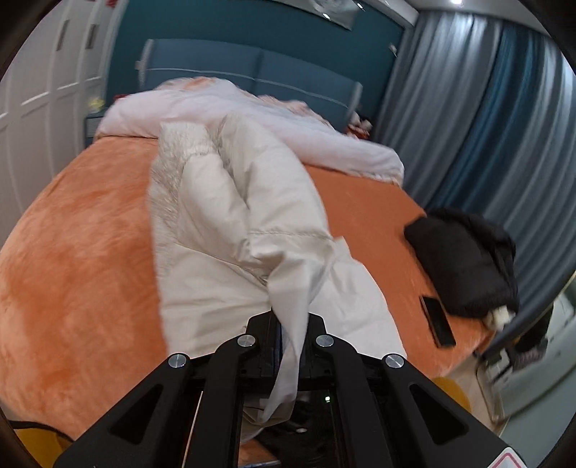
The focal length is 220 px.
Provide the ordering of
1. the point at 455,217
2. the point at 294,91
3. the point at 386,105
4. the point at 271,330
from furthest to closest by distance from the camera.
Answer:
the point at 386,105 → the point at 294,91 → the point at 455,217 → the point at 271,330

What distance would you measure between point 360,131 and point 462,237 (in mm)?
1807

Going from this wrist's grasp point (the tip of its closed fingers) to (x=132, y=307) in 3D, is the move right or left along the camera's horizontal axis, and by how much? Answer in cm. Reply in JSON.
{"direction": "left", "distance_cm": 24.7}

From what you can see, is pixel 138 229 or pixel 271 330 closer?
pixel 271 330

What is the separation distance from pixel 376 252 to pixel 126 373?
2.083 ft

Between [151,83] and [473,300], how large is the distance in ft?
7.067

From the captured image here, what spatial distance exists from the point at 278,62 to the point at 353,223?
1.570 meters

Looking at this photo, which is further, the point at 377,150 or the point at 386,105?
the point at 386,105

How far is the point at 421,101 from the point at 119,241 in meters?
2.157

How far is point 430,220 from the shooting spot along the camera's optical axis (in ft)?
2.172

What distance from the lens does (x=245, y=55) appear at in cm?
124.9

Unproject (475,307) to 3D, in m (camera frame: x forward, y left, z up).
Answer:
(0.449, -0.530, -0.184)

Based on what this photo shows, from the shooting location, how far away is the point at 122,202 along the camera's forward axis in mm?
441

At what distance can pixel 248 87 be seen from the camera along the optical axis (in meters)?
1.415

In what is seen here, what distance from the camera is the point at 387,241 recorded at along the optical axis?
2.232ft

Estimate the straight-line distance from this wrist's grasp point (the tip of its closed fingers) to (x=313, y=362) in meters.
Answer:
0.059

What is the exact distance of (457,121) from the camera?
1.092 metres

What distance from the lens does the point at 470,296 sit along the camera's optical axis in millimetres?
450

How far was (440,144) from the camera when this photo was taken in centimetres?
127.0

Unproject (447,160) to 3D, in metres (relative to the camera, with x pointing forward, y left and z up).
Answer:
(1.232, -1.148, 0.599)

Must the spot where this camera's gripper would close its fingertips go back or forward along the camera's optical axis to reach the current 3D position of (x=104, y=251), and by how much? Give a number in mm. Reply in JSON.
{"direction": "forward", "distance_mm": 194}

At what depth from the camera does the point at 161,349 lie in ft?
0.823

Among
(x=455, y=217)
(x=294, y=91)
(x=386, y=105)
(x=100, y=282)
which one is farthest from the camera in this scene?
(x=386, y=105)

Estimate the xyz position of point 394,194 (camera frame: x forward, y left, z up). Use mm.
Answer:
(1104, -575, 265)

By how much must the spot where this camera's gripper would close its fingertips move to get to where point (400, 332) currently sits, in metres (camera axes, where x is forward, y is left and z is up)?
(0.270, -0.235, -0.155)

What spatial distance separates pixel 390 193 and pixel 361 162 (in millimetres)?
226

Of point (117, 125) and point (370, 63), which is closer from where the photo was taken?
point (117, 125)
